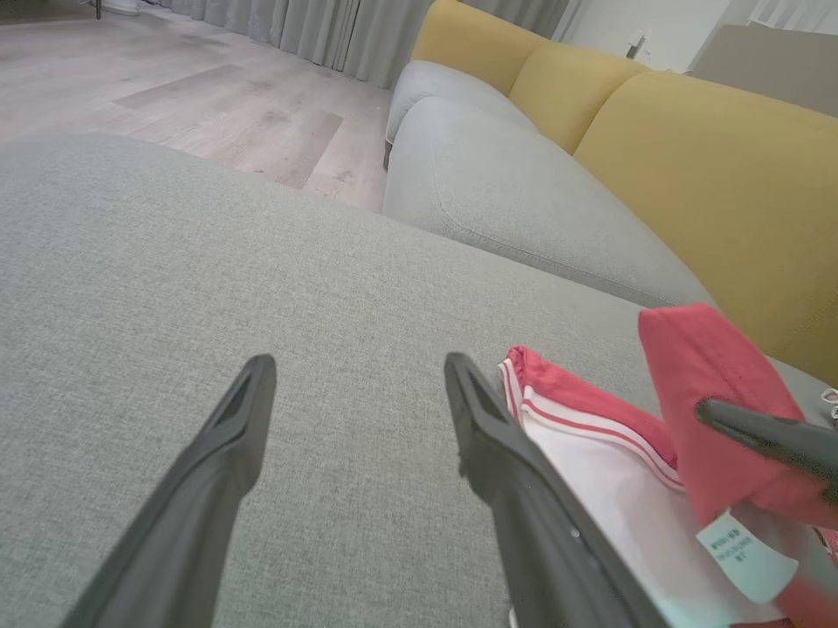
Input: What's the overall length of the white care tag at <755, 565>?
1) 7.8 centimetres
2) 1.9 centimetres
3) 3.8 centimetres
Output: 3
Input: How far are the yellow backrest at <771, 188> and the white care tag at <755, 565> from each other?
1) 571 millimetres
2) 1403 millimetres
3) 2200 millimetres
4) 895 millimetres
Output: 4
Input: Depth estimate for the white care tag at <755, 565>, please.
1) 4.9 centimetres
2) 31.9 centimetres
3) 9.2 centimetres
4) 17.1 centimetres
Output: 4
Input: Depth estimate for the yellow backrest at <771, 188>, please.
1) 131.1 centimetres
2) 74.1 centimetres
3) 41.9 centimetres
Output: 2
